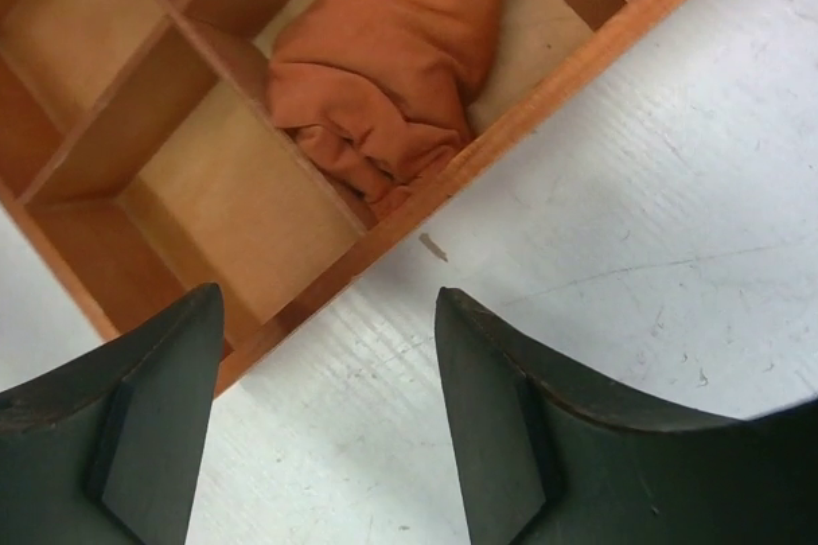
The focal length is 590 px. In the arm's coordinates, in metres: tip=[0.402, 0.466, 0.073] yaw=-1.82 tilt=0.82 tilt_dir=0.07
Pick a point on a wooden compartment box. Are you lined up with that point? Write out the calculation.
Wooden compartment box: pixel (76, 19)
Going straight down, the gripper lands at: (327, 292)
Offset right in the image ~ -0.117 m
Offset up in the image ~ 0.086 m
Image right, in the arm's axes = (cos(yaw), sin(yaw)) = (cos(-1.82), sin(-1.82)) = (-0.247, -0.969)
Image up, in the arm's axes = (-sin(yaw), cos(yaw)) = (0.969, -0.247)
Move = offset right * image right + offset up * image up = -0.117 * (-0.247, -0.969) + 0.086 * (0.969, -0.247) = (0.112, 0.092) m
Target = tip + move = (0.402, 0.466) + (0.112, 0.092) = (0.514, 0.558) m
Length of the move = sqrt(0.112**2 + 0.092**2) = 0.145 m
Lined up (within 0.02 m)? 0.145 >= 0.02, so no
